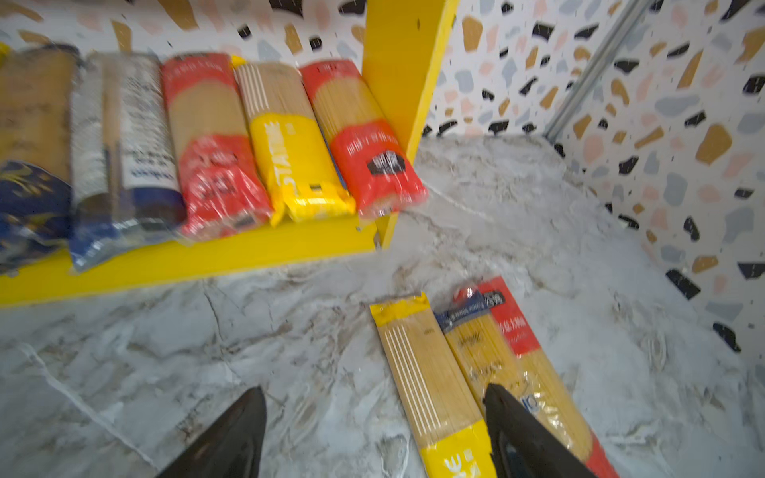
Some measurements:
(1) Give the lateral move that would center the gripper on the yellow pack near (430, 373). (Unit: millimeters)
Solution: 66 mm to the right
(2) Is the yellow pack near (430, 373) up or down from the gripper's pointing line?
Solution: down
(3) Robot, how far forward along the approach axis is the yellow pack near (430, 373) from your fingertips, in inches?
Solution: 6.3 in
